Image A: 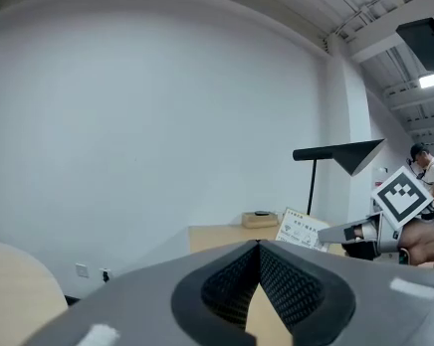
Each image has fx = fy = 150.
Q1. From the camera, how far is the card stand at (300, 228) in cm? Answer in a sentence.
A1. From the lens, the card stand at (300, 228) is about 26.2 cm away.

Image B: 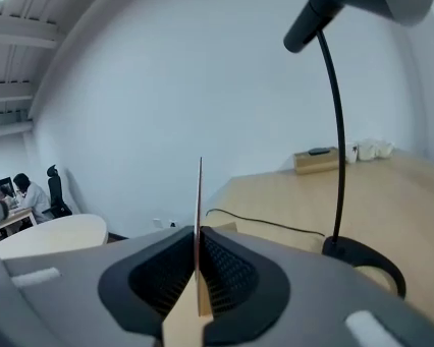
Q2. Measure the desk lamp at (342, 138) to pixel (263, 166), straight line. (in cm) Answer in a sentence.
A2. The actual distance between the desk lamp at (342, 138) and pixel (263, 166) is close to 65.7 cm.

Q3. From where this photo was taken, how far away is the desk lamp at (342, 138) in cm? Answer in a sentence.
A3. The z-distance from the camera to the desk lamp at (342, 138) is 21.5 cm.

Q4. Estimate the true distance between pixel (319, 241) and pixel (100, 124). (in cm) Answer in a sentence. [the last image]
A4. In the real scene, pixel (319, 241) and pixel (100, 124) are separated by 166.0 cm, point to point.

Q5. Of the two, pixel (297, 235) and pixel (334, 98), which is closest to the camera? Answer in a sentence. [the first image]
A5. Of pixel (297, 235) and pixel (334, 98), nearest the camera position is pixel (297, 235).

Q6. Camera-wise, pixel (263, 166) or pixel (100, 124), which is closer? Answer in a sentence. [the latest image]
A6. Checking pixel (263, 166) against pixel (100, 124), the one with less depth is pixel (263, 166).

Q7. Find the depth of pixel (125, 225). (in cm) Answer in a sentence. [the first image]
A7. The distance from the camera to pixel (125, 225) is 86.9 cm.

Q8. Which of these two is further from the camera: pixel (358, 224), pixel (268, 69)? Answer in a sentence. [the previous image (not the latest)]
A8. Between pixel (358, 224) and pixel (268, 69), the one lying at greater depth is pixel (268, 69).

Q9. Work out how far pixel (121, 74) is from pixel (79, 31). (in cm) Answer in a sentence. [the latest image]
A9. distance from pixel (121, 74) to pixel (79, 31) is roughly 101.3 cm

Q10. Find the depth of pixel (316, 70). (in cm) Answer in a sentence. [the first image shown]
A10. The distance between the lens and pixel (316, 70) is 118.4 cm.

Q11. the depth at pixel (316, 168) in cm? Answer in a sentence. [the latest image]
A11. The camera is separated from pixel (316, 168) by 68.7 cm.

